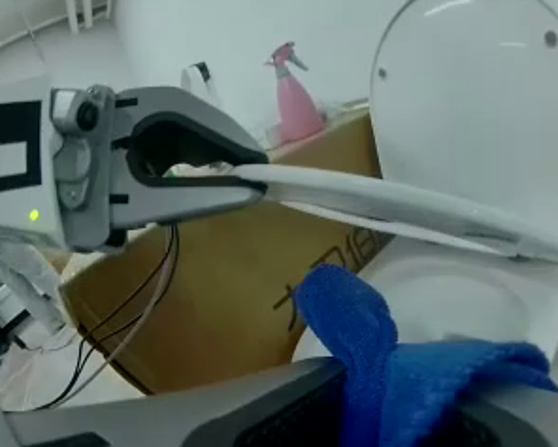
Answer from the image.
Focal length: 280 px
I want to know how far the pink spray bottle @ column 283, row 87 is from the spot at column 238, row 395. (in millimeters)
621
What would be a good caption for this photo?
Robot grippers at work on a bathroom cleaning task.
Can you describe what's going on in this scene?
A grey robotic gripper is holding the edge of a white toilet seat, while another gripper at the bottom of the view holds a blue cloth. Behind them are a brown cardboard box with dark markings, a pink spray bottle and some loose cables. The surrounding walls are pale and plain.
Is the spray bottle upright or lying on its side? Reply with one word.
Upright
